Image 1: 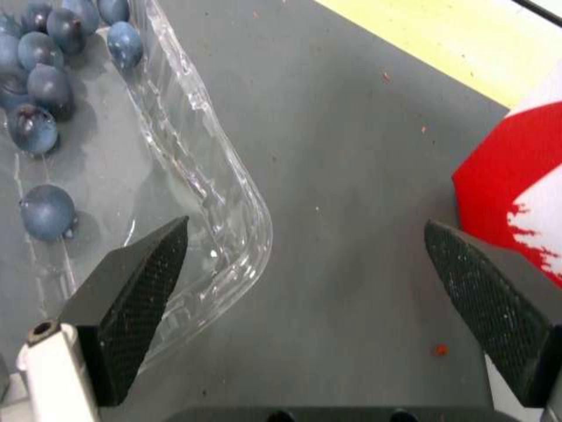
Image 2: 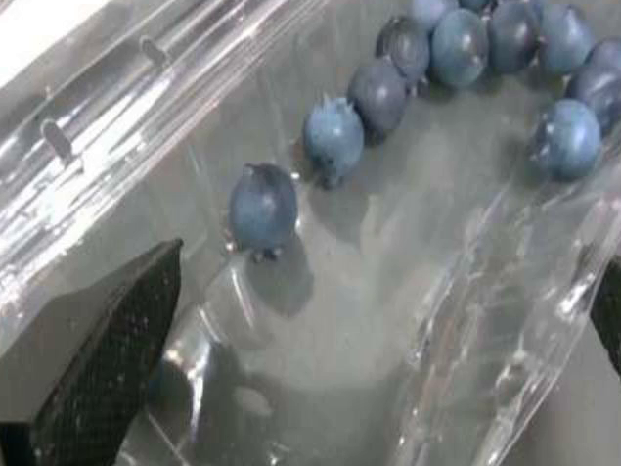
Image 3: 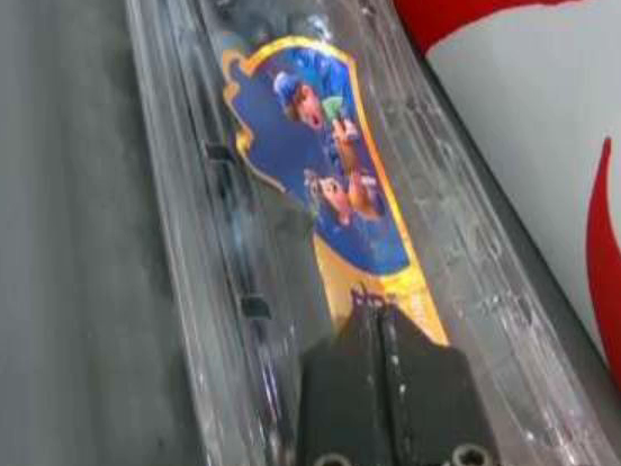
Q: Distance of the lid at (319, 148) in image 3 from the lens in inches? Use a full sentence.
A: The camera is separated from the lid at (319, 148) in image 3 by 6.5 inches.
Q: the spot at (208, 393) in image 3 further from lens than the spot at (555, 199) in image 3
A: no
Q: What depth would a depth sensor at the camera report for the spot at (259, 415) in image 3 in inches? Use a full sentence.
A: The spot at (259, 415) in image 3 sits 5.2 inches from the camera.
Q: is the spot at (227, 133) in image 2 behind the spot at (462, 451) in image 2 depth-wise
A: yes
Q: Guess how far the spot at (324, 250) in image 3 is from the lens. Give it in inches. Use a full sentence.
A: The range from the camera to the spot at (324, 250) in image 3 is 5.9 inches.
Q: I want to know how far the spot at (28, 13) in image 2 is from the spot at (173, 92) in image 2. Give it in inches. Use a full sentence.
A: The distance from the spot at (28, 13) in image 2 to the spot at (173, 92) in image 2 is 1.8 inches.
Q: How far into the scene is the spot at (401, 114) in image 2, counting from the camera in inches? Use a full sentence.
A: The spot at (401, 114) in image 2 lies at roughly 6.1 inches from the camera.
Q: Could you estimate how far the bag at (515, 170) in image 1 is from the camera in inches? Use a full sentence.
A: The estimated depth of the bag at (515, 170) in image 1 from the camera is 6.0 inches.
